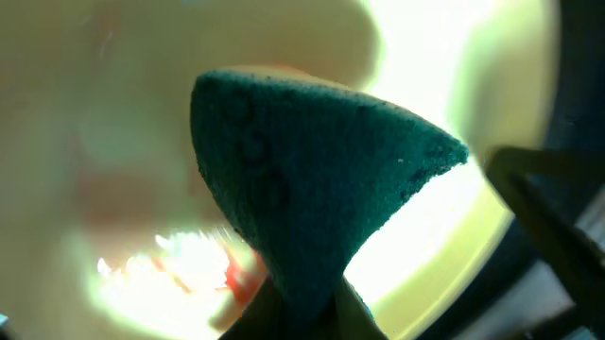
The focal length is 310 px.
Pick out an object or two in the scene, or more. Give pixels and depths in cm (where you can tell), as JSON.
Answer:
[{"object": "green sponge", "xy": [312, 179], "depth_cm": 7.0}, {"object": "yellow plate", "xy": [444, 235]}]

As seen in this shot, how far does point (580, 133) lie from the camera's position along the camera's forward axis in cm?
19.6

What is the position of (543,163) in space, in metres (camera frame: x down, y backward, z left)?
(-0.003, -0.126, -0.099)

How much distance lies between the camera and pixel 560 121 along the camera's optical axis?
0.179 m

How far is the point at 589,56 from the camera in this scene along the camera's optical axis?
16.8 cm

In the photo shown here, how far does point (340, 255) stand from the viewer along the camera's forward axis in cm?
7.3

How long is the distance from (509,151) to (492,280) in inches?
5.02

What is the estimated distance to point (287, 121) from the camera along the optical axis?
68 millimetres

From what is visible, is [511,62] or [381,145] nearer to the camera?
[381,145]

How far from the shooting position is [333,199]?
0.071 meters

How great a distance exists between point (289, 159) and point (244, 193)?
14 mm

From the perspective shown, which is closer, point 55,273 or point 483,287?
point 55,273

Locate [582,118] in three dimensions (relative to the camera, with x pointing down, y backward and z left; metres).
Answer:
(-0.032, -0.190, -0.173)

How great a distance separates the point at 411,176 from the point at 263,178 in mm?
35

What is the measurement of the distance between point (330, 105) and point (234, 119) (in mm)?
22

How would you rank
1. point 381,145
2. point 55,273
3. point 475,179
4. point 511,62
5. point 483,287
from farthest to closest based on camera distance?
point 483,287 > point 475,179 > point 511,62 > point 55,273 > point 381,145

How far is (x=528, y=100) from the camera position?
158 millimetres

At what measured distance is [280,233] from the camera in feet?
0.237
